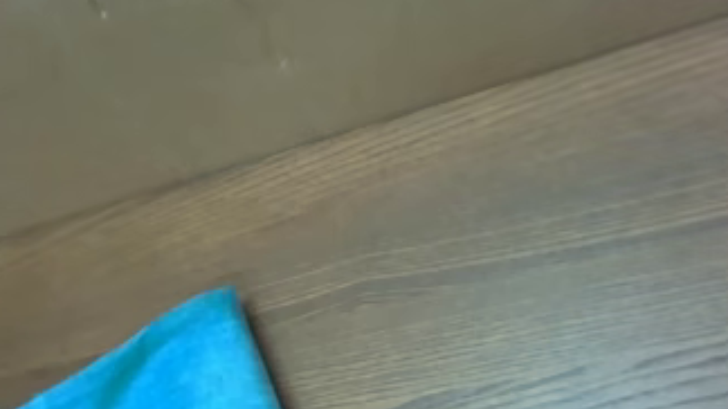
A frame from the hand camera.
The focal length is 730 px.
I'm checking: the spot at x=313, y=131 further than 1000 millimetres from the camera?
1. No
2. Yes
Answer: 1
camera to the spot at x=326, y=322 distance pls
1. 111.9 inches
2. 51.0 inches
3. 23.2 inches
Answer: 3
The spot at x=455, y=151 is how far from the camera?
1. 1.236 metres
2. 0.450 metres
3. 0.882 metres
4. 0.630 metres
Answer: 4
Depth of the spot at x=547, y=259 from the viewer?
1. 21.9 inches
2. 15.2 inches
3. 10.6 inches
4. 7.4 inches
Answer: 1
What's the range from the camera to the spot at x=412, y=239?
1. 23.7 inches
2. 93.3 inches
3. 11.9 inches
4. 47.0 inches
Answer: 1
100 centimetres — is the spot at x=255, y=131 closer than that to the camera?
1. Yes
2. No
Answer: 1
